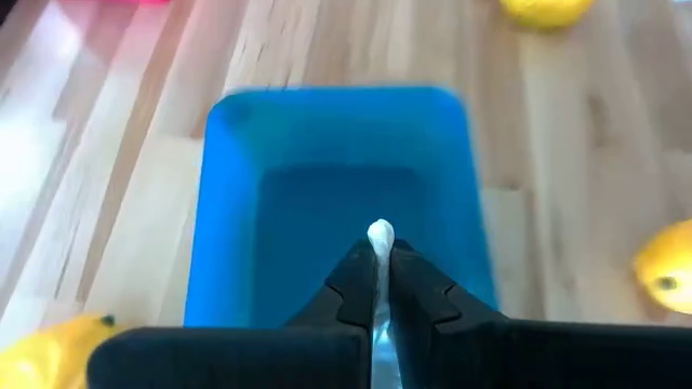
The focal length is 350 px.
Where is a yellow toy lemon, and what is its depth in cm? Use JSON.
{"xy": [664, 258], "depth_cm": 17.9}
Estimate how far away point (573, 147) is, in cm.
24.1
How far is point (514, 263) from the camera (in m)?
0.212
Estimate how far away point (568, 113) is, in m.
0.250
